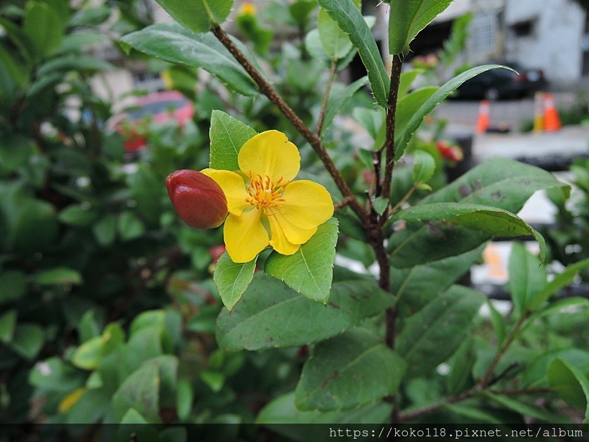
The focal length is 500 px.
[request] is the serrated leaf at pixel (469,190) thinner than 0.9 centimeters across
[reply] no
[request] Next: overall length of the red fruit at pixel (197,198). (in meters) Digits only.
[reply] 0.02
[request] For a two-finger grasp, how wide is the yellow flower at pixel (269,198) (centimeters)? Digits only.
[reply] 3
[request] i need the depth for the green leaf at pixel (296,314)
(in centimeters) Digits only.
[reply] 16
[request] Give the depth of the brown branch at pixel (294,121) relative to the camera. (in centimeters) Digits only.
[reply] 15
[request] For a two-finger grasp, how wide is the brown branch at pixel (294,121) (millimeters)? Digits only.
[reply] 3
